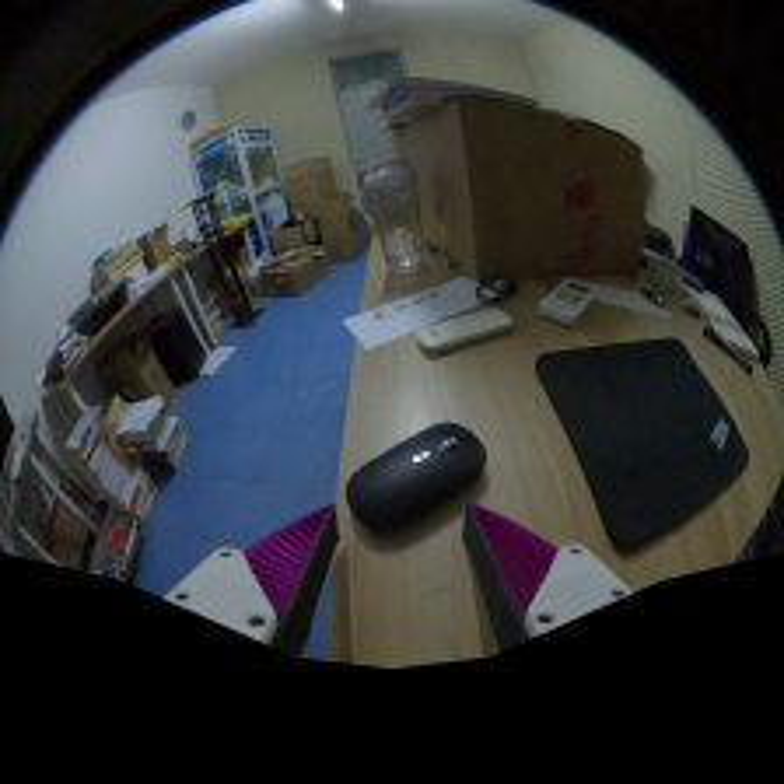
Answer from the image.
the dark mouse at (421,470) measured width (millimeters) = 48
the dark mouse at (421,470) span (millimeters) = 97
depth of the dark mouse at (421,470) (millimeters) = 194
